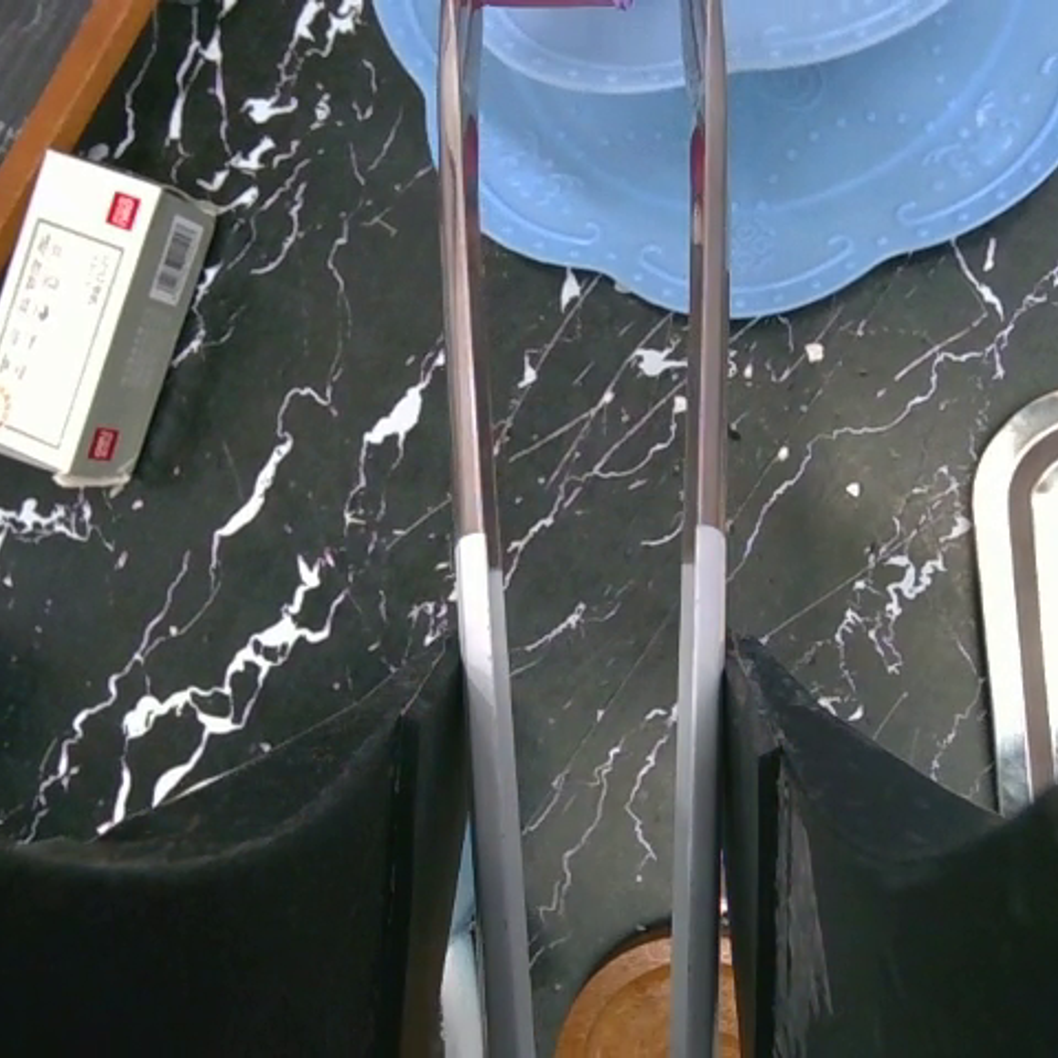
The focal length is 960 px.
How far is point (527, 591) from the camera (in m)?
0.35
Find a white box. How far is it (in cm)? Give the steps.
Location: (115, 232)
Endpoints: (38, 467), (135, 176)
Apparent span = sqrt((135 - 38)^2 + (467 - 176)^2) = 307 px
Physical span: about 11.2 cm
Depth = focal length * physical span / apparent span = 960 * 11.2 / 307 = 35.0 cm
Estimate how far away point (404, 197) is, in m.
0.36
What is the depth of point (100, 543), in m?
0.39
